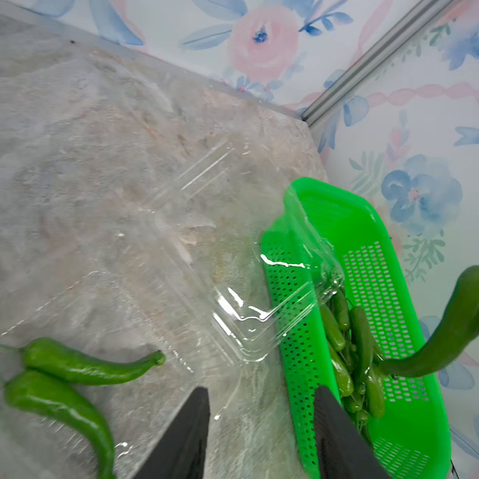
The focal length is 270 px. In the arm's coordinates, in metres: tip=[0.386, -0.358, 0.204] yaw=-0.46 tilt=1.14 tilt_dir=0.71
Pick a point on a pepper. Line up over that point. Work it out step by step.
Pepper: at (38, 393)
Spot straight below the gripper: (114, 402)
Gap right in the image ≈ -0.054 m
Gap up in the image ≈ 0.003 m
Image right, in the arm's axes = (cos(yaw), sin(yaw)) = (cos(-0.46), sin(-0.46)) = (0.896, -0.444)
Image up, in the arm's axes = (-sin(yaw), cos(yaw)) = (0.444, 0.896)
Move = gap right × image right + gap up × image up = -0.054 × (0.896, -0.444) + 0.003 × (0.444, 0.896) = (-0.047, 0.027) m
Goal = tip + move = (0.386, -0.358) + (-0.047, 0.027) = (0.339, -0.331) m
Length of the move = √((-0.047)² + 0.027²) = 0.054 m
Lined up already (within 0.02 m)? 0.054 ≥ 0.02, so no
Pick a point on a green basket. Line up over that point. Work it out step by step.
Green basket: at (410, 433)
Spot straight below the gripper: (114, 402)
Gap right in the image ≈ 0.410 m
Gap up in the image ≈ -0.035 m
Image right, in the arm's axes = (cos(yaw), sin(yaw)) = (cos(-0.46), sin(-0.46)) = (0.896, -0.444)
Image up, in the arm's axes = (-sin(yaw), cos(yaw)) = (0.444, 0.896)
Move = gap right × image right + gap up × image up = 0.410 × (0.896, -0.444) + (-0.035) × (0.444, 0.896) = (0.352, -0.213) m
Goal = tip + move = (0.386, -0.358) + (0.352, -0.213) = (0.738, -0.571) m
Length of the move = √(0.352² + (-0.213)²) = 0.411 m
Lined up already (within 0.02 m)? 0.411 ≥ 0.02, so no
